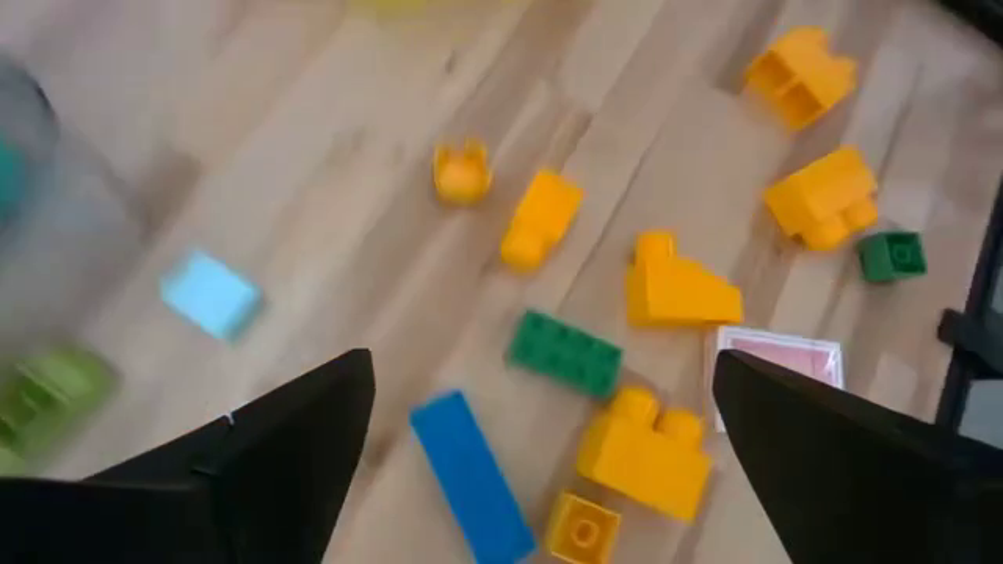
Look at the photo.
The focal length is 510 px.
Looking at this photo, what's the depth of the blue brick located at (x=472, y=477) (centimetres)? 27.8
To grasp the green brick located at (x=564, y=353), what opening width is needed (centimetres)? 3.3
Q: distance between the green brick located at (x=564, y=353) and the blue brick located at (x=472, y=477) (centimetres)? 8.6
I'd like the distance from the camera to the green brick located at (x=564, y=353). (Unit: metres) 0.294
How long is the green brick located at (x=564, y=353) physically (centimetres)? 6.6
